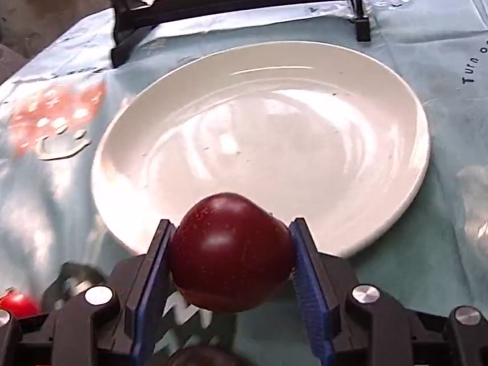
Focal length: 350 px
**How wide does the dark red plum at (231, 253) measure (centimeters)?**
3.7 cm.

**I want to know how far the dark red plum at (231, 253) is from the camera. In centimeters, please.**
9.6 cm.

